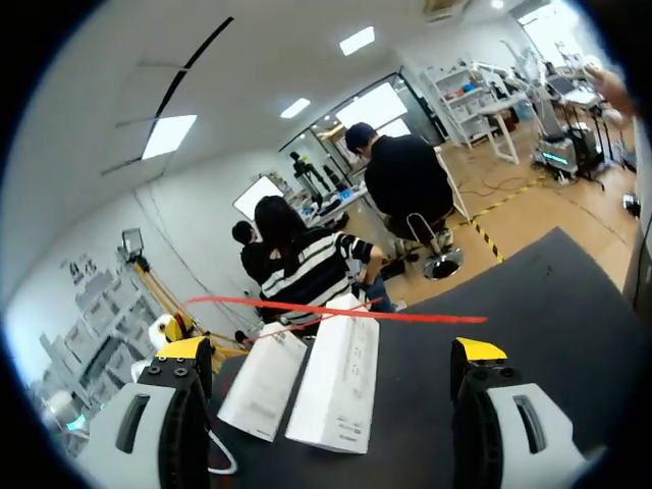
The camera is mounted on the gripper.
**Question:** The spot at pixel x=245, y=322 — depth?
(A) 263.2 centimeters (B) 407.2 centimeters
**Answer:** A

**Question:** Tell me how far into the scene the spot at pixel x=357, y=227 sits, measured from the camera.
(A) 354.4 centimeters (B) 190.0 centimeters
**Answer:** A

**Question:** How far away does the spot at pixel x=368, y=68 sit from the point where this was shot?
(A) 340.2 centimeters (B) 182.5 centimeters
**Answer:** A

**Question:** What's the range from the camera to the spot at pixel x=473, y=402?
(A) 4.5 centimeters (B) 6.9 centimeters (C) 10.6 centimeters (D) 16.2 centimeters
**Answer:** A

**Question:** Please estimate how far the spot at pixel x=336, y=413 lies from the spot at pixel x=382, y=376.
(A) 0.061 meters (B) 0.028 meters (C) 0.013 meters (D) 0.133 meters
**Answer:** D

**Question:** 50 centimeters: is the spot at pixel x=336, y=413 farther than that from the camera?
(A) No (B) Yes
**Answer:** A

